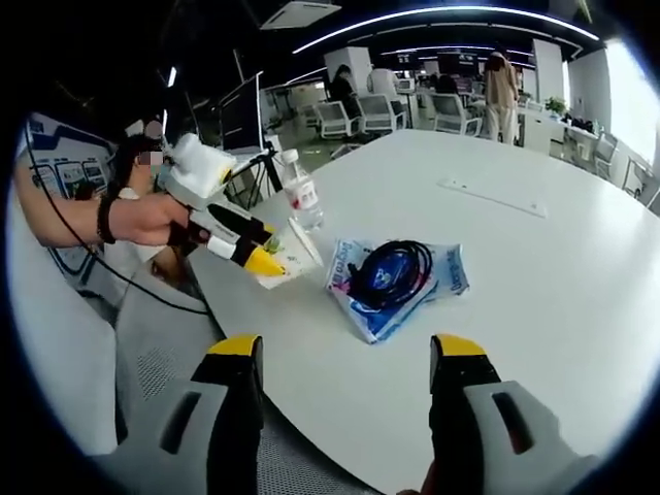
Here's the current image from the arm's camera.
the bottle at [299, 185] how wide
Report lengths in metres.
Just about 0.055 metres.
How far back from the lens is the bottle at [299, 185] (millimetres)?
Roughly 387 millimetres.
